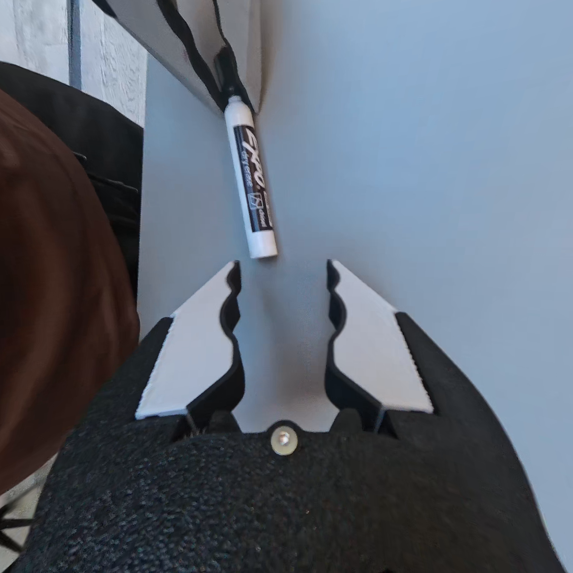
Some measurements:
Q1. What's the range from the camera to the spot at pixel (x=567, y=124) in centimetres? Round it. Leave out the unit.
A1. 12

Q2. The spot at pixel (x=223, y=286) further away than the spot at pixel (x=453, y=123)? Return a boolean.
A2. False

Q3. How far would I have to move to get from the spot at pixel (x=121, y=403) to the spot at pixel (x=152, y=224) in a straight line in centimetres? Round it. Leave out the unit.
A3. 16

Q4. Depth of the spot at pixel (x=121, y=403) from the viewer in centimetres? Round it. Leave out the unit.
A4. 6

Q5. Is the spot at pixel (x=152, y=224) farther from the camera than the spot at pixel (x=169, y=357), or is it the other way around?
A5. spot at pixel (x=152, y=224)

